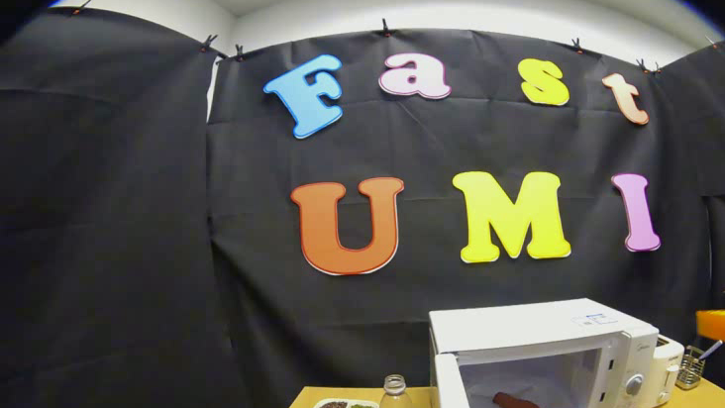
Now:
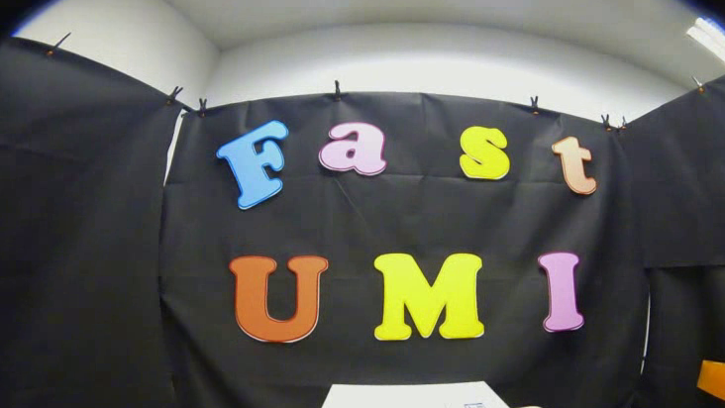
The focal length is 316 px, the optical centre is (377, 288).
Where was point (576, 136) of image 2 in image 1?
[621, 73]
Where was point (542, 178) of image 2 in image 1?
[599, 107]
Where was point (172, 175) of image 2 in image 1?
[214, 116]
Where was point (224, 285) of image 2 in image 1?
[285, 220]
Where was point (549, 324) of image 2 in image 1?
[630, 243]
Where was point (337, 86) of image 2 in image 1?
[384, 24]
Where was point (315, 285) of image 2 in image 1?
[392, 207]
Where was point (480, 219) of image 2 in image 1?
[551, 141]
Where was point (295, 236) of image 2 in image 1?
[362, 160]
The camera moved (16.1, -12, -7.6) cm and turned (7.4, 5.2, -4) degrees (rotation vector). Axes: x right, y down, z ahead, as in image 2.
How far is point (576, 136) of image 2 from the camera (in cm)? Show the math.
In image 1: (621, 73)
Lens distortion: too large to triangulate
Estimated depth ≈ 93.1 cm
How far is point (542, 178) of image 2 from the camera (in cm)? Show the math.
In image 1: (599, 107)
Lens distortion: too large to triangulate
Estimated depth ≈ 93.9 cm
